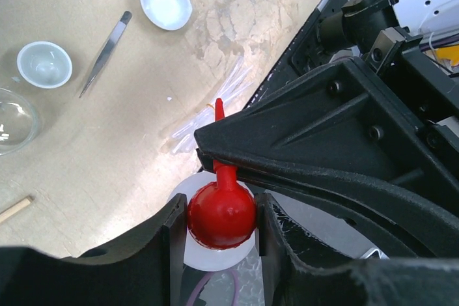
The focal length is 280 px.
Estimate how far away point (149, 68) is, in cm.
36.3
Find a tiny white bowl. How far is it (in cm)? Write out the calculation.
Pixel: (45, 64)
Endpoints: (44, 41), (44, 88)
Apparent size = 88 - 41 = 47 px
Real size: about 4.6 cm
Depth = focal length * real size / apparent size = 280 * 4.6 / 47 = 27.4 cm
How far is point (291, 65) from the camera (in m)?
0.484
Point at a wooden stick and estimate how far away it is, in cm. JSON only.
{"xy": [23, 203], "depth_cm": 29.3}
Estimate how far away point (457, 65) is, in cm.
74.2
